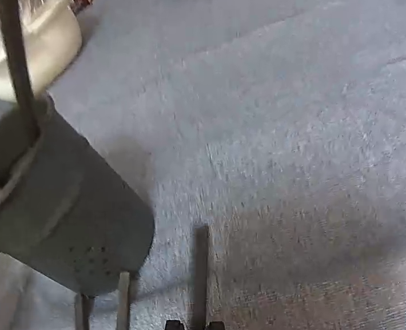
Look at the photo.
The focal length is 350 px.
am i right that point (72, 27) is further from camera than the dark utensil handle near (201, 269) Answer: Yes
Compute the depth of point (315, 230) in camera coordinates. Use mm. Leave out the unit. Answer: 172
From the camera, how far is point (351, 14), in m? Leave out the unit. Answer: 0.280
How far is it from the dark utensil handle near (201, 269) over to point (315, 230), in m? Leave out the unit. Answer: 0.065
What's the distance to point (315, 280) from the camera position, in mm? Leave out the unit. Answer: 156
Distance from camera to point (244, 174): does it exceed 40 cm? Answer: No
